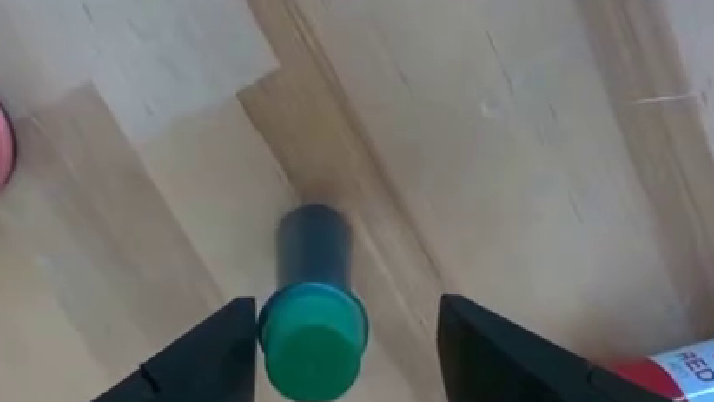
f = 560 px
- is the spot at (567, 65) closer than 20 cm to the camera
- Yes
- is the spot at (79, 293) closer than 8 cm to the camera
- No
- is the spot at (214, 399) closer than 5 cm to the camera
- No
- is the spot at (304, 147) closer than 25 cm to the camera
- Yes
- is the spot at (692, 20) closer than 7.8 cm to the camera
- No
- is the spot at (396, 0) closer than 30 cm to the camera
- Yes
